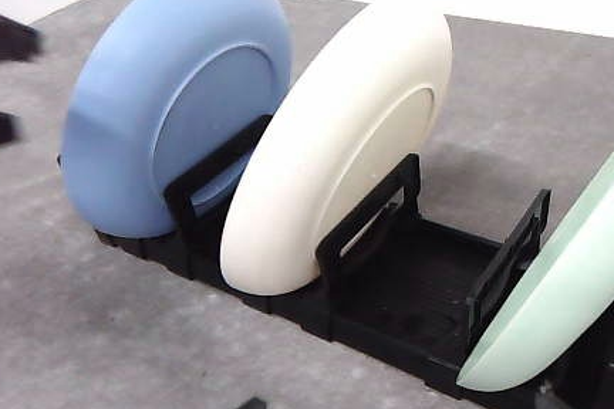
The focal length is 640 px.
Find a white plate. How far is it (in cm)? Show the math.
Pixel: (363, 105)
Edges: (224, 278), (440, 14)
Span in the image = √((440 - 224)² + (278 - 14)²) = 341 px
True span ≈ 18.3 cm
Distance = focal length × true span / span in the image = 640 × 18.3 / 341 = 34.3 cm
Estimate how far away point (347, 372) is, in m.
0.388
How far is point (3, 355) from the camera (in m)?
0.423
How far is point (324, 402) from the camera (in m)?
0.374
